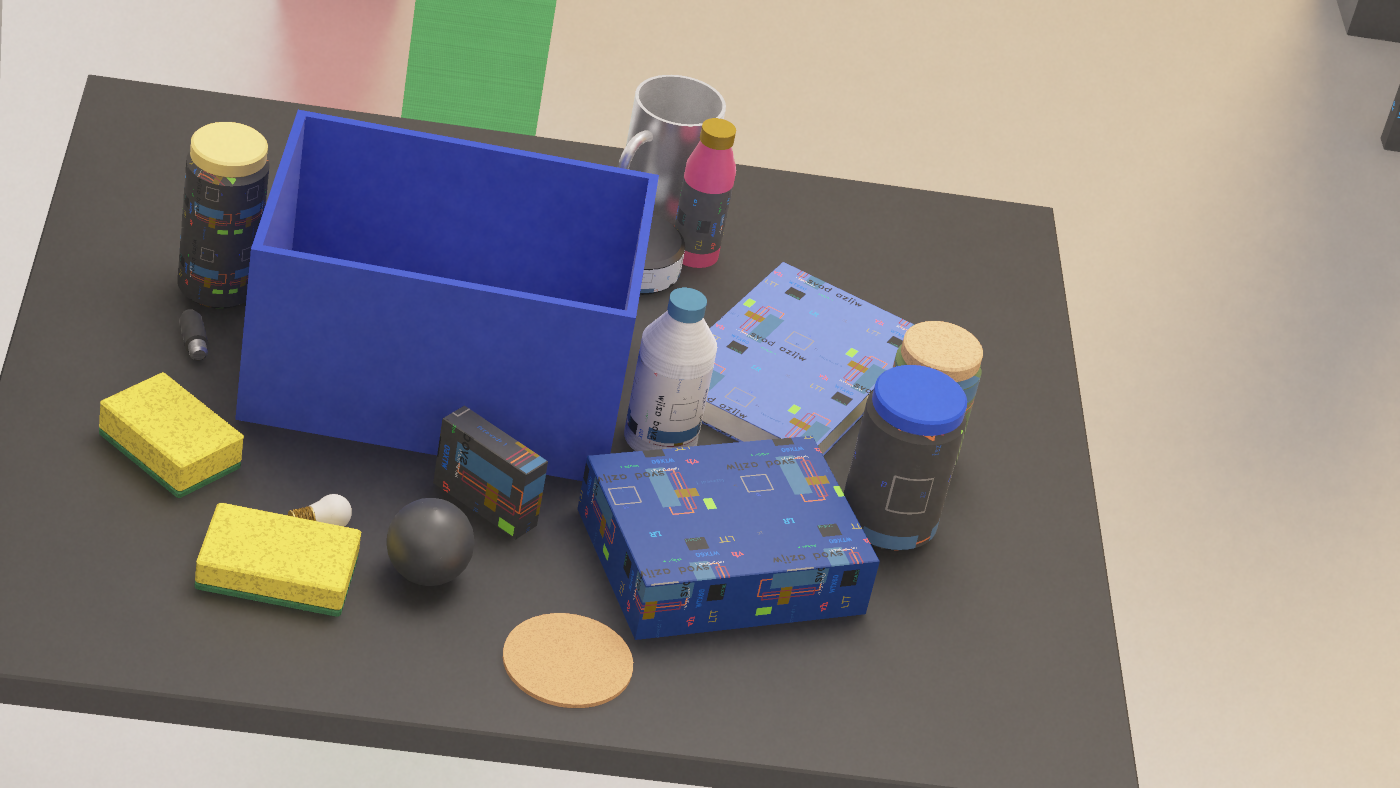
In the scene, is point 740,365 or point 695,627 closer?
point 695,627

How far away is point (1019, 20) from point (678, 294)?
260.1 centimetres

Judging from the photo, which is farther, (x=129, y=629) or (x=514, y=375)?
(x=514, y=375)

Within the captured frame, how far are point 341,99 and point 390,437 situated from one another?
2061 millimetres

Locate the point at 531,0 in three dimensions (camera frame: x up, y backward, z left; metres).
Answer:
(0.481, -3.806, 0.206)

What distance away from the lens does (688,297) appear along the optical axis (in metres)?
2.479

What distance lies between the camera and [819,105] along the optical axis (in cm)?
467.9

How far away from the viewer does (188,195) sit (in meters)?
2.542

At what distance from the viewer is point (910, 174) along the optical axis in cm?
457.3

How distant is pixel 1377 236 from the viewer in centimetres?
464.8

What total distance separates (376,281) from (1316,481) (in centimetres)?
206.5

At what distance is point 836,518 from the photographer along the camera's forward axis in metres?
2.429

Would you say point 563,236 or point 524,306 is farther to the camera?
point 563,236

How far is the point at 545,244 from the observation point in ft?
8.533

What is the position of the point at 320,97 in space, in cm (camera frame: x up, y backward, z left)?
(42.6, -447.9, 54.6)

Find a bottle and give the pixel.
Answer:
(672, 376)

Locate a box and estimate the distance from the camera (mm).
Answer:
[726, 536], 2391 mm

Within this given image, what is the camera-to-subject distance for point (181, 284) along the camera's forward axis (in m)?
2.598

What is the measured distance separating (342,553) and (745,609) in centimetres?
31.0
